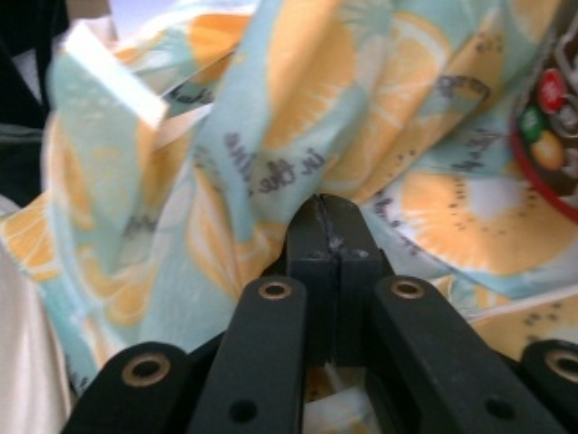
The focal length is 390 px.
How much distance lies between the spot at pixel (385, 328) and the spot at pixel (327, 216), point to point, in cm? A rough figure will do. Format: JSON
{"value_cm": 4}
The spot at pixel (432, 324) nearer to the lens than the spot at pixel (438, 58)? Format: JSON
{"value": true}
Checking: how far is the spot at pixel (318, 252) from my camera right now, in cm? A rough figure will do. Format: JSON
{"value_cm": 8}
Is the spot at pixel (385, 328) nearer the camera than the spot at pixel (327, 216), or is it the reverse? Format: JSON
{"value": "spot at pixel (385, 328)"}
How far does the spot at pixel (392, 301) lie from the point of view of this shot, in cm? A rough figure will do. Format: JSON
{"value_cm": 7}
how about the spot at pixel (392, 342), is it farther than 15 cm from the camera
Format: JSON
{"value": false}
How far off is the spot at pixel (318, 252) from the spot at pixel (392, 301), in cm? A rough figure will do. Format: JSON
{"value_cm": 2}
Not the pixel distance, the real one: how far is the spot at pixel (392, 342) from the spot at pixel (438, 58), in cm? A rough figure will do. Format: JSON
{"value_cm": 8}
